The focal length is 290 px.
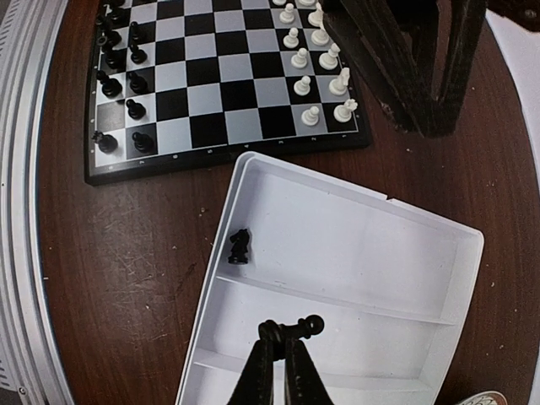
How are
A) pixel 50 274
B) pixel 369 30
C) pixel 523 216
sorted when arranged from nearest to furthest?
pixel 369 30
pixel 50 274
pixel 523 216

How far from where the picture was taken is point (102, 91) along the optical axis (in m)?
0.23

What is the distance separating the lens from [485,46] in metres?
0.35

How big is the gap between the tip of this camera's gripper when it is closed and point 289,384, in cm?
2.4

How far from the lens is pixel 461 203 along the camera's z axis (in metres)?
0.30

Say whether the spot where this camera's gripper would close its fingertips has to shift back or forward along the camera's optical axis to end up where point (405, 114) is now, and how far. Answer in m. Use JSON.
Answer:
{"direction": "forward", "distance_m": 0.037}

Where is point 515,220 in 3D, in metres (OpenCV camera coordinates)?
(0.355, 0.030, 0.317)

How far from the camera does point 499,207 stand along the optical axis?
1.028ft

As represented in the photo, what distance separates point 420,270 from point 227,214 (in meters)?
0.21

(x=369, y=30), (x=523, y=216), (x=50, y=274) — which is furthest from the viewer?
(x=523, y=216)

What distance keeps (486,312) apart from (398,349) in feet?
0.50

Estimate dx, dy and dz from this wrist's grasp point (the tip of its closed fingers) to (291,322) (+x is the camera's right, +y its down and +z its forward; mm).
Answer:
(15, 61, 162)

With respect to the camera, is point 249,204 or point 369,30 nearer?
point 369,30

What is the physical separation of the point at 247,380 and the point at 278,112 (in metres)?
0.23

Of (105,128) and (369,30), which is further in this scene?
(105,128)

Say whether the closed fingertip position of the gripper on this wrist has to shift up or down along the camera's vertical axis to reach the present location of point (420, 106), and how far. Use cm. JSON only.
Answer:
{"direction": "up", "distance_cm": 9.1}

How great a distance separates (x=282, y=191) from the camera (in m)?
0.27

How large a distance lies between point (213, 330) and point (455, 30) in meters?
0.28

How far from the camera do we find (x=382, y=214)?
280 millimetres

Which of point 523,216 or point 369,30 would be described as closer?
point 369,30

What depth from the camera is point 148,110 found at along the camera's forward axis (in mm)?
243

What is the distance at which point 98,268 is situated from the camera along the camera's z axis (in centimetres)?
23.6

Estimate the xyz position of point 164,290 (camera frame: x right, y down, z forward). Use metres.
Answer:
(-0.102, 0.084, 0.244)

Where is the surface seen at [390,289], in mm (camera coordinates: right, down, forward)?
(121, 93, 272)

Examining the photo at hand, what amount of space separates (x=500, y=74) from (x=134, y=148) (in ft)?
1.81

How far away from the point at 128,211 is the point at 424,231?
1.007 ft

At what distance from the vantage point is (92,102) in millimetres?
235
